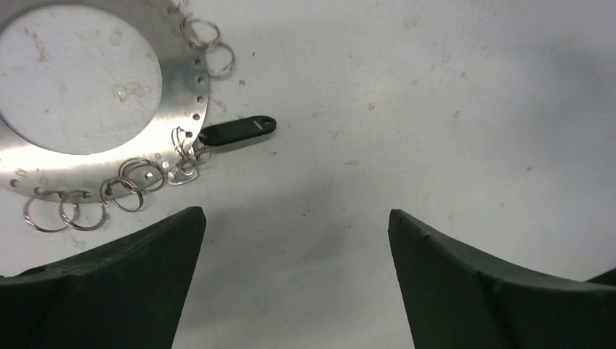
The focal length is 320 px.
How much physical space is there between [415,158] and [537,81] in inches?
5.92

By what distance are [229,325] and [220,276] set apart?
0.105ft

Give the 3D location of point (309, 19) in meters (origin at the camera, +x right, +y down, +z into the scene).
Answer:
(0.002, -0.111, 0.218)

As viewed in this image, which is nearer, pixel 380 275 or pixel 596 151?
pixel 380 275

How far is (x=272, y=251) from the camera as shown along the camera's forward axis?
209 millimetres

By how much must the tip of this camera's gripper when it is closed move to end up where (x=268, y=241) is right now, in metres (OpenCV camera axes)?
(-0.020, 0.024, 0.059)

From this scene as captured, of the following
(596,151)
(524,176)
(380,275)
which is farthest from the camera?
(596,151)

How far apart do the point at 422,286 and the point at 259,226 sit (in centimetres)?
12.3

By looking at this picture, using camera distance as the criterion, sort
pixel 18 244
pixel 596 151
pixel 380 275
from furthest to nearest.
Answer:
pixel 596 151 > pixel 380 275 > pixel 18 244

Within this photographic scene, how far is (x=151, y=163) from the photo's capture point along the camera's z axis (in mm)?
187

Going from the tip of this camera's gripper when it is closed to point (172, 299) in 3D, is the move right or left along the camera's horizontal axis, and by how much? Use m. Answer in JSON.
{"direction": "left", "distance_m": 0.044}

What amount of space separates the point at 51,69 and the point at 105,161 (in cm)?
5.8

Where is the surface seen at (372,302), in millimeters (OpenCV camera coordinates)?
(48, 91, 230)

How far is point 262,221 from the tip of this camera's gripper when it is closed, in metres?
0.063

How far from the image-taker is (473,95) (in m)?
0.260

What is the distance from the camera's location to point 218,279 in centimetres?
19.8

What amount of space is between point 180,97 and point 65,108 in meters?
0.062

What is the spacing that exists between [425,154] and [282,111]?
0.116 m

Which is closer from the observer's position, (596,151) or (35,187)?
(35,187)

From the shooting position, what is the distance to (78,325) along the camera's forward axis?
68 millimetres

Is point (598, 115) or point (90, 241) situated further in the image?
point (598, 115)

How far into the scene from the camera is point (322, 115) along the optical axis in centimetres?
22.0

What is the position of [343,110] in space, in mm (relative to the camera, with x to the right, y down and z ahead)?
(27, -48, 225)

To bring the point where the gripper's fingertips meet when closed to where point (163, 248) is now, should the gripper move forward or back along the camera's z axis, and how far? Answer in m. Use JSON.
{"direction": "back", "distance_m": 0.043}

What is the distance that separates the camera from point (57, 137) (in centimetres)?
17.4

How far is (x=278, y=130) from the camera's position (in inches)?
8.31

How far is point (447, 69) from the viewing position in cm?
25.2
